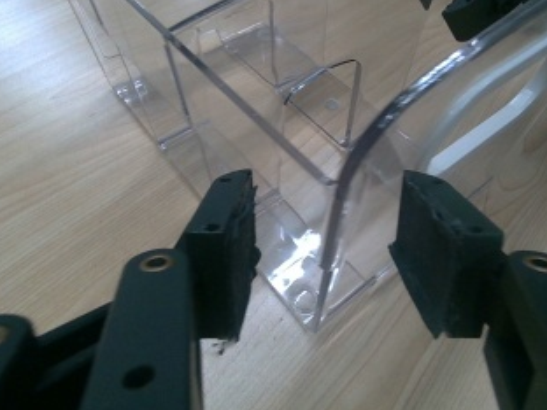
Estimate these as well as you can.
Camera-to-spot at x=397, y=349 range?
A) 18 cm B) 83 cm C) 30 cm D) 50 cm

A

I want to know how far the spot at x=291, y=372 is from the camera.
A) 18 cm B) 71 cm C) 9 cm D) 36 cm

A

Please tell me the depth of the spot at x=232, y=300 as seen from the camera.
A) 15 cm B) 5 cm C) 8 cm

C

Work out how far the spot at x=351, y=268 is from the camera's viewpoint.
A) 14 cm B) 21 cm

B

Is the spot at x=76, y=328 or the spot at x=288, y=123 the nearer one?
A) the spot at x=76, y=328 B) the spot at x=288, y=123

A

Can you tell how far the spot at x=58, y=188 is from the camera?
A) 38 cm B) 59 cm C) 92 cm D) 24 cm

D

